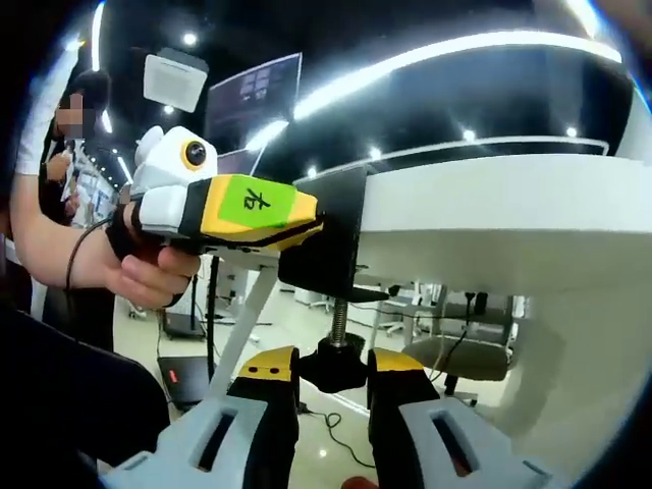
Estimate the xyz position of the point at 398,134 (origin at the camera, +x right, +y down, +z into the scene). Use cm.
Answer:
(98.8, -173.2, 297.4)

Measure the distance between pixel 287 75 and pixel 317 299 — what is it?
3815mm

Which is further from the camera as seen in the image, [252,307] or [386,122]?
[386,122]

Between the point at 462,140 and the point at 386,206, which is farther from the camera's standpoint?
the point at 462,140

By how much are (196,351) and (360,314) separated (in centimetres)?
262.9

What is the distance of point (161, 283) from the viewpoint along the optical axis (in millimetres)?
112

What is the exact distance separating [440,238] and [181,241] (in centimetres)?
14.2

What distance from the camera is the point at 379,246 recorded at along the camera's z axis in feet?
0.332

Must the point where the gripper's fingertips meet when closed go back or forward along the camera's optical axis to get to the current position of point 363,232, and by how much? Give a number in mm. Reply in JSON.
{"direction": "back", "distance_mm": 43}

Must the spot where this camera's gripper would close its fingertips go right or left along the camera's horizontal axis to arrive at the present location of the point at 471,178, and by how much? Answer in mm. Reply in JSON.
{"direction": "right", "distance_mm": 32}

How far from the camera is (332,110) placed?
9.045 ft

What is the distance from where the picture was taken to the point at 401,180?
75 millimetres

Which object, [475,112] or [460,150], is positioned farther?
[460,150]

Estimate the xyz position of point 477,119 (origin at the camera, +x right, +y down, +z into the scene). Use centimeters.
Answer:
(195.5, -173.5, 212.5)

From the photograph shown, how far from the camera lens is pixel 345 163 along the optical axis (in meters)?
4.080

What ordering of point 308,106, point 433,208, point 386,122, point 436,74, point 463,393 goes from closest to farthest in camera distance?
point 433,208
point 463,393
point 436,74
point 308,106
point 386,122

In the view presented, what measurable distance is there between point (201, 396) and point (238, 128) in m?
1.260

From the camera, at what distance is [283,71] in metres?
0.696

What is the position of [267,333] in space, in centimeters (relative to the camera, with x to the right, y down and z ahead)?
(-73.7, 95.5, 209.3)

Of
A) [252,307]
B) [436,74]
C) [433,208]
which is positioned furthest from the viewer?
[436,74]

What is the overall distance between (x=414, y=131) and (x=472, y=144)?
916 mm

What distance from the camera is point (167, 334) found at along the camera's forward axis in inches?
44.80

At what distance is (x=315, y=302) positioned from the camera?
4026 millimetres

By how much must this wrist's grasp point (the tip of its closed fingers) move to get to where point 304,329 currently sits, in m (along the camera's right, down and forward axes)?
(-0.410, 1.003, 2.397)

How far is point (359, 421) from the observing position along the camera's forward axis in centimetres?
82.5

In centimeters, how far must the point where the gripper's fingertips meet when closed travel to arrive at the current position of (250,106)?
104.4

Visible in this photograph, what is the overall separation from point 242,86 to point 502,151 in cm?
346.0
